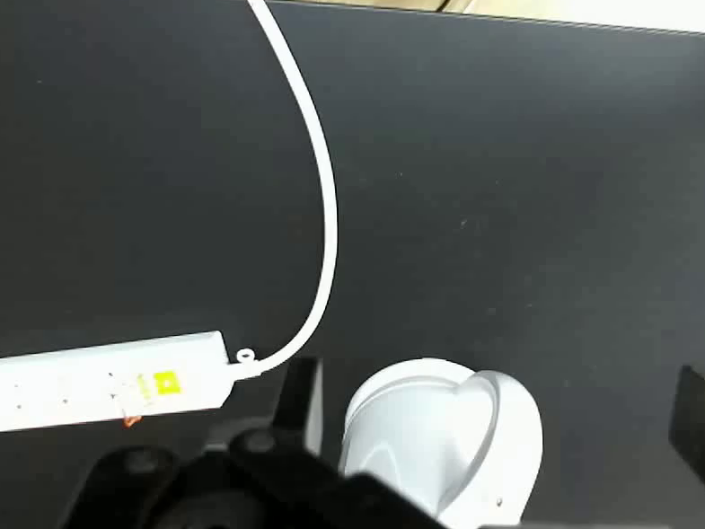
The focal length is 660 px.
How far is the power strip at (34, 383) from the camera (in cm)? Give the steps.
Actual size ≈ 6.0 cm
Opposite edges: (31, 355), (40, 427)
Apparent size = sqrt((40 - 31)^2 + (427 - 355)^2) = 73 px
Depth = focal length * actual size / apparent size = 660 * 6.0 / 73 = 54.2 cm
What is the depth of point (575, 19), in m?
0.434
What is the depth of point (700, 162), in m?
0.445
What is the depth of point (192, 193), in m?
0.481
